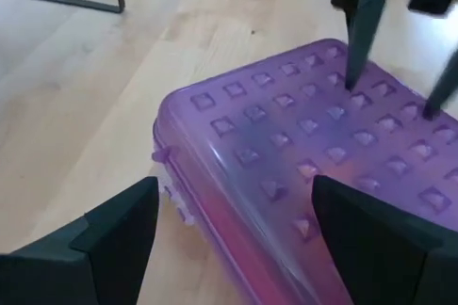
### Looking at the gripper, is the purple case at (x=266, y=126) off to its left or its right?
Right

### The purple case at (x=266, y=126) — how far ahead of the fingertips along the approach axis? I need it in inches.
1.1in

